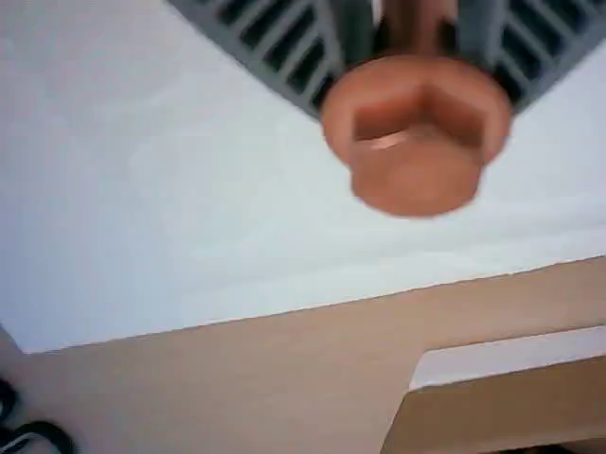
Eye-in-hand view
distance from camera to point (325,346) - 28 cm
